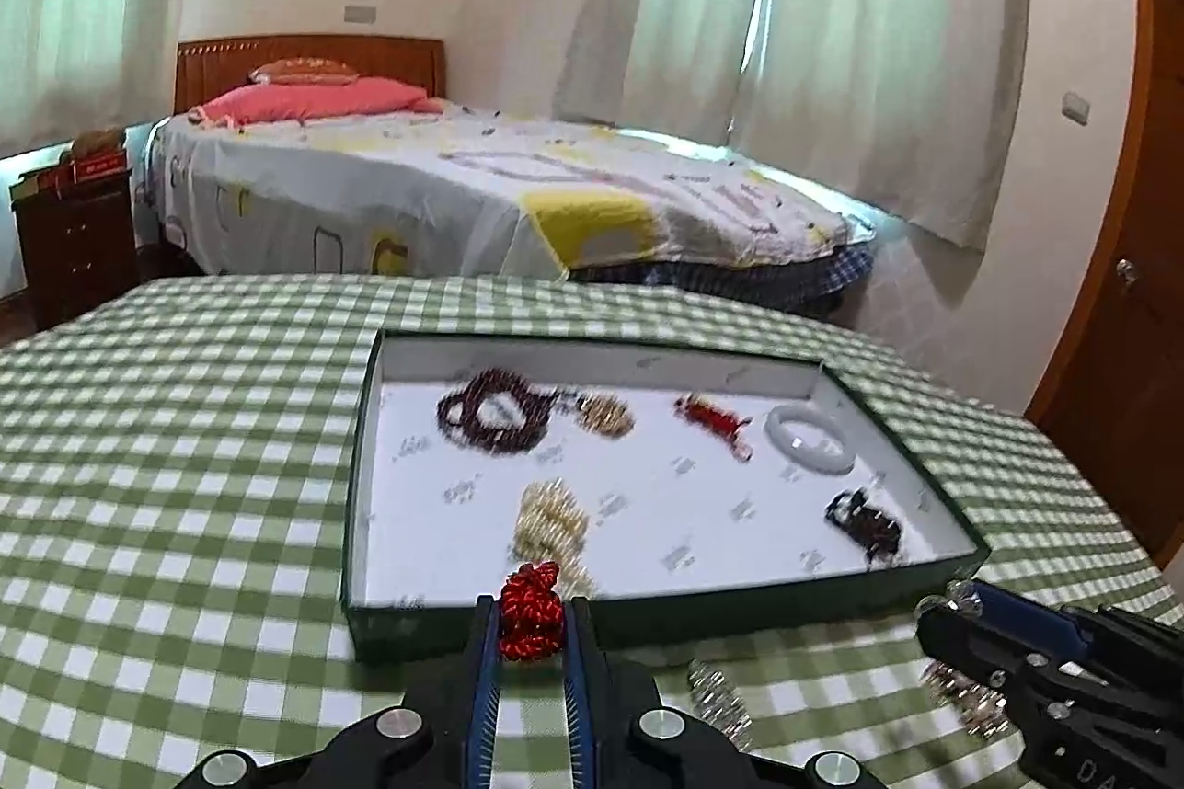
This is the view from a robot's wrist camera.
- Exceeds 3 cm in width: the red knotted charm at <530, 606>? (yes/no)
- No.
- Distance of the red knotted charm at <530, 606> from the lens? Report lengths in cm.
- 11.1 cm.
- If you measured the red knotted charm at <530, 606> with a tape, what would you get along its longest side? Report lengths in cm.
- 2.0 cm.
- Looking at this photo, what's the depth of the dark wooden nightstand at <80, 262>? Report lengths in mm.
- 1384 mm.
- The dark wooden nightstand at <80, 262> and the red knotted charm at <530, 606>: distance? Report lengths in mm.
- 2151 mm.
